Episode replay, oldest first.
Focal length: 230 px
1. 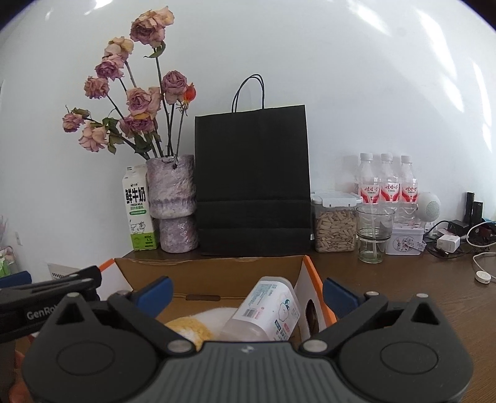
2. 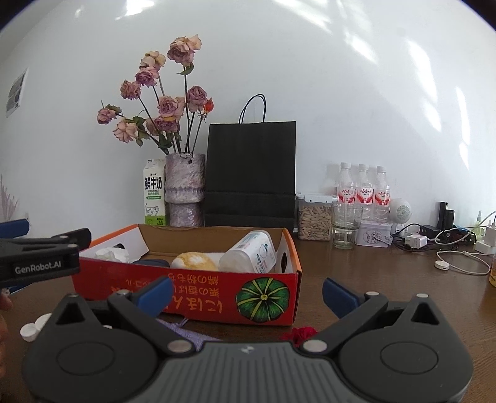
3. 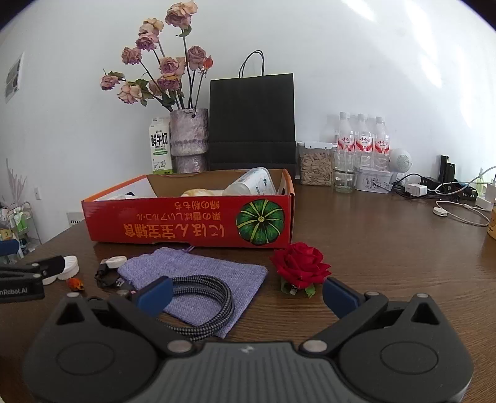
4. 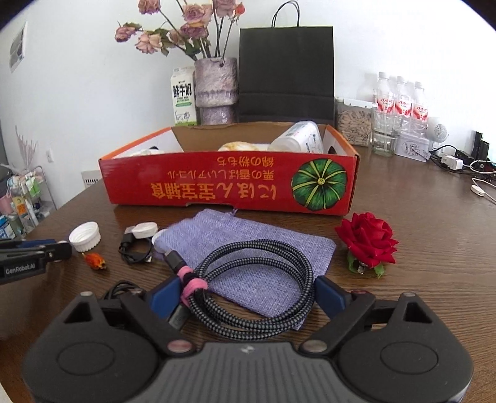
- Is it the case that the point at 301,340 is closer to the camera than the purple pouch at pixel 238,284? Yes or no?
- Yes.
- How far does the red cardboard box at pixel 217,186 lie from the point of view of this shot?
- 25.5cm.
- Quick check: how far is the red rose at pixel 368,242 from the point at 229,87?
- 57.9cm.
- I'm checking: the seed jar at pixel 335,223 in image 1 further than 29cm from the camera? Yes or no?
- Yes.
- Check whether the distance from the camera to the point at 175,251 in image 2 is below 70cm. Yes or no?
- Yes.
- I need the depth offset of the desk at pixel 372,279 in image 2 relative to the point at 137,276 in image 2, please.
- 12.8cm.
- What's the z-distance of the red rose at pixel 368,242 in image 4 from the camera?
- 17.7cm.
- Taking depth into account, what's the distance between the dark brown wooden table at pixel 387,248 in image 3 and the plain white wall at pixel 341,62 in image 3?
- 64.2cm.
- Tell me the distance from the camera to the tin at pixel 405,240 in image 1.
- 43.8cm.
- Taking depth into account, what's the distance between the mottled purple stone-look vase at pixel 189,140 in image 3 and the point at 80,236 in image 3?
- 43.4cm.
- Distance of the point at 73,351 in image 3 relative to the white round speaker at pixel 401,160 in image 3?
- 80.2cm.
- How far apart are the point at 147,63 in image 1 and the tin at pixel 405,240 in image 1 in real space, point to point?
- 87.4cm.
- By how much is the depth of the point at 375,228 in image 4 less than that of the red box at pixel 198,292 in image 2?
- 7.2cm.
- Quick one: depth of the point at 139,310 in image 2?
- 7.2cm.
